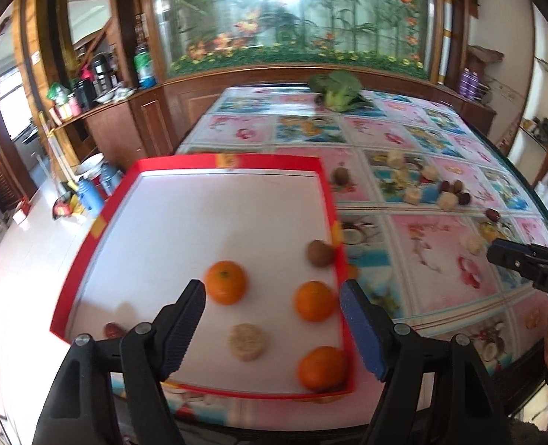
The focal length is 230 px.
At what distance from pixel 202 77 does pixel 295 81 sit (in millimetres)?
550

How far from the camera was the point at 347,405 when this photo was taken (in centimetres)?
12.1

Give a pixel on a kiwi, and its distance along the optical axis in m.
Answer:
(341,174), 0.280 m

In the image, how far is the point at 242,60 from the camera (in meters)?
1.09

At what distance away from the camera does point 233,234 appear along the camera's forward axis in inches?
8.96

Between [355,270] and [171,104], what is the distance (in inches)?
58.91

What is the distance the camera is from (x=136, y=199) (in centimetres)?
26.4

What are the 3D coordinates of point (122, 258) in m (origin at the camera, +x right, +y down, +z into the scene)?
(-0.161, 0.038, 0.203)

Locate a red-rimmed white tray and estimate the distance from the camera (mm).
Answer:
(100, 226), 210 mm

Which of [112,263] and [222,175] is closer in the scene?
[112,263]

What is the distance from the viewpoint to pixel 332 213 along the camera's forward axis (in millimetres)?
224

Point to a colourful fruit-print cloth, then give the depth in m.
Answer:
[441, 248], 0.211 m

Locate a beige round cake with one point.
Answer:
[246,341]

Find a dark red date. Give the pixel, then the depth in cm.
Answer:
(112, 329), 13.7 cm

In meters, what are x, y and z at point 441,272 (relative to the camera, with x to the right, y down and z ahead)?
(0.179, 0.052, 0.191)

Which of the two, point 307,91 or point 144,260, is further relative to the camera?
point 307,91

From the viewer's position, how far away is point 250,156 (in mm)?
285

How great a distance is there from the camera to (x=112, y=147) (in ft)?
4.08

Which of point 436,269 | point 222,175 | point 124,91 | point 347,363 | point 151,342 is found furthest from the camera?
point 124,91

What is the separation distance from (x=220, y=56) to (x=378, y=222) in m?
1.35

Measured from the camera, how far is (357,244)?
22.4 centimetres

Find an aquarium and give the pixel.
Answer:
(293, 22)

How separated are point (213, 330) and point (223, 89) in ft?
4.47
